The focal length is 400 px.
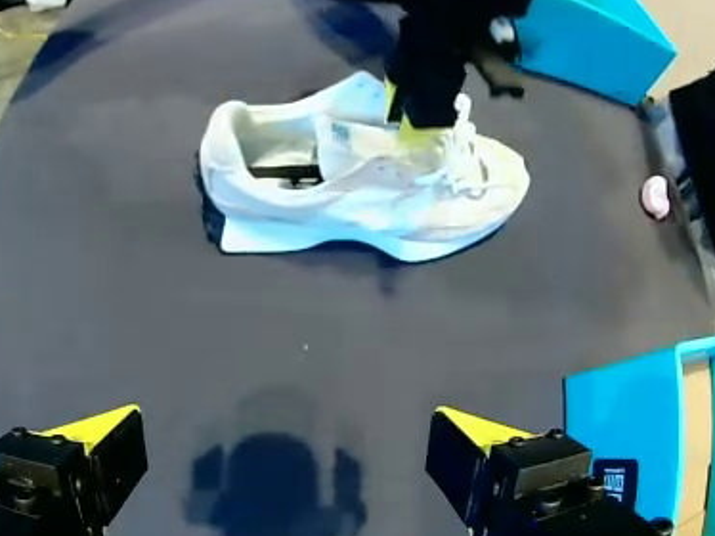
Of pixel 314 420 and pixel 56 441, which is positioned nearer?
pixel 56 441

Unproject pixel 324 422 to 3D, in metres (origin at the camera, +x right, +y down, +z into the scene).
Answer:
(-0.023, 0.118, 0.293)

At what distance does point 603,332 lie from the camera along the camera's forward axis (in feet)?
1.206

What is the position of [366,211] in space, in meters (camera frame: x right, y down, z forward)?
(0.007, -0.040, 0.288)

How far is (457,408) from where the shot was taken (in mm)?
315

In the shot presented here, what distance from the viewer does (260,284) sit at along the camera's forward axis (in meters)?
0.322

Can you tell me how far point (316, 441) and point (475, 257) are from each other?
21.4 centimetres

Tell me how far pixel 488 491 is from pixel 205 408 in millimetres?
257

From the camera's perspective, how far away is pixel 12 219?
0.969 ft

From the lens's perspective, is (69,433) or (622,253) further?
(622,253)

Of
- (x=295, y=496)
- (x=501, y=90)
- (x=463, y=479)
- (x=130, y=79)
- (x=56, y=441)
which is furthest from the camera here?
(x=130, y=79)

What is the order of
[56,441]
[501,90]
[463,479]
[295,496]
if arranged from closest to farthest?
[56,441] < [463,479] < [501,90] < [295,496]

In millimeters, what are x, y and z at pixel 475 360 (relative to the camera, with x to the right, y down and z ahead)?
(103, 79, 332)

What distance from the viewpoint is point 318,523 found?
264 mm

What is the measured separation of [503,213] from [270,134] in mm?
206

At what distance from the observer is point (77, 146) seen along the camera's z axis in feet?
1.104

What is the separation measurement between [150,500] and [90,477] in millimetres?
242

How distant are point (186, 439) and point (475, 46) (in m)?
0.315

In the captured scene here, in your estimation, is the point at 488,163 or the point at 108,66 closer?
the point at 488,163

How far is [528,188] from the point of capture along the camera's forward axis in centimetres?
41.0

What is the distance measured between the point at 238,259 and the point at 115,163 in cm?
16.9

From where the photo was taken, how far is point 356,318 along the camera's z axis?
32.6 centimetres

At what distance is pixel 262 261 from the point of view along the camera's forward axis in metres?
0.329
